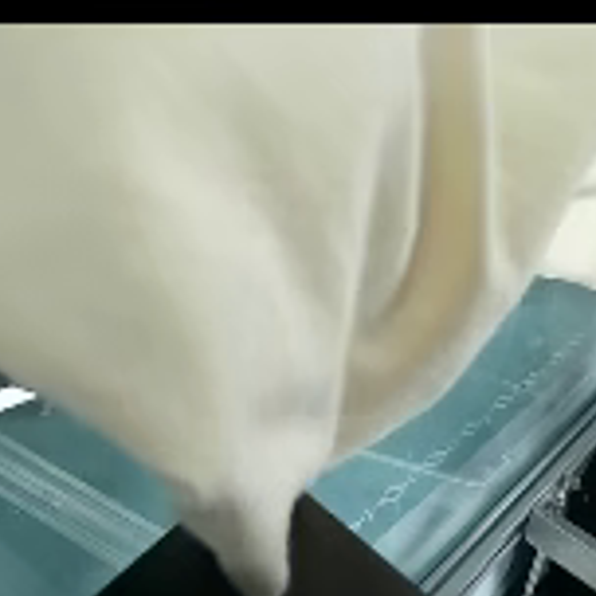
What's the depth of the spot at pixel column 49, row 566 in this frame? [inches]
The camera is 7.3 in from the spot at pixel column 49, row 566.

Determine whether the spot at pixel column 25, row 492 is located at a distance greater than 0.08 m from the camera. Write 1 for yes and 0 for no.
1

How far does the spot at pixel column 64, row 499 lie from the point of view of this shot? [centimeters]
The spot at pixel column 64, row 499 sits about 18.2 cm away.

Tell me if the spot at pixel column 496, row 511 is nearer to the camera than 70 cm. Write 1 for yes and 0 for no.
1

